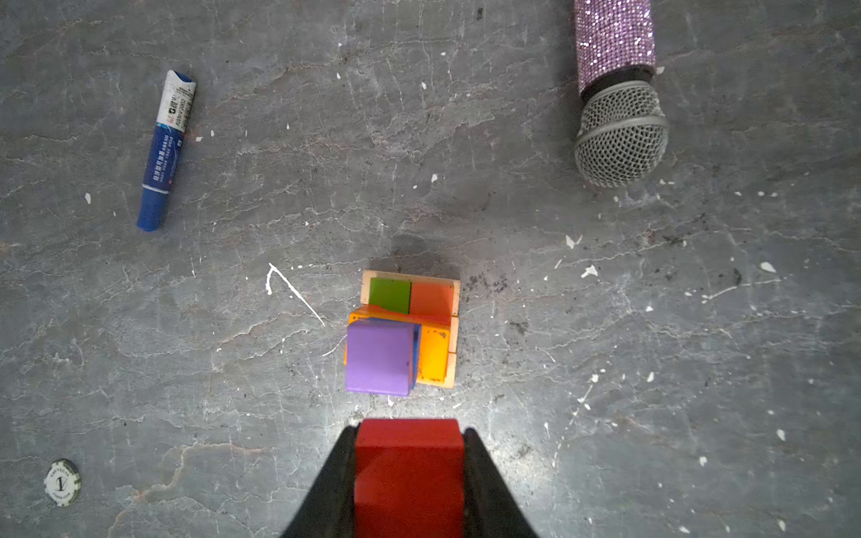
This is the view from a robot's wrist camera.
Q1. Would the red block at (408, 453) need a longer hook than the purple cube at (381, 340) to pull it in to the camera?
A1. no

Q2. If you cropped rows off the bottom of the photo one at a time, which of the red block at (408, 453) or the purple cube at (381, 340) would disappear first?
A2. the red block

Q3. If your eyes travel down the frame, which of the purple cube at (381, 340) or the red block at (408, 453) is the final one they meet?
A3. the red block

